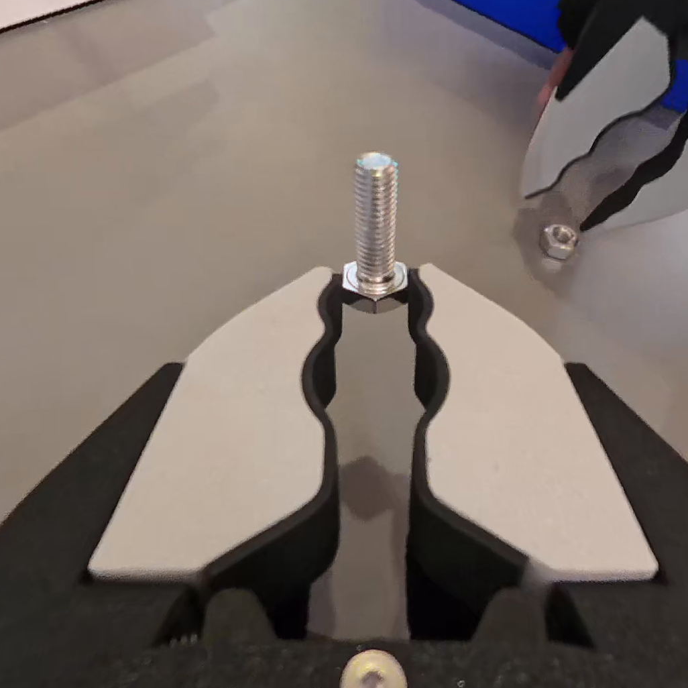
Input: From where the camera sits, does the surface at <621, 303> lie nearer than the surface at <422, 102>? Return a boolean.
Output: true
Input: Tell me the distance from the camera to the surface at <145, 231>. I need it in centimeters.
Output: 22.8 cm
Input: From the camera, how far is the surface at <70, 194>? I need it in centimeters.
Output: 23.4 cm
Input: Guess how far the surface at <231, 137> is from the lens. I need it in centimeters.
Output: 26.8 cm
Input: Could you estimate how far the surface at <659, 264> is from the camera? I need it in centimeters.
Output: 26.1 cm
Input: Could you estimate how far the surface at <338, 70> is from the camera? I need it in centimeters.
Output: 31.5 cm
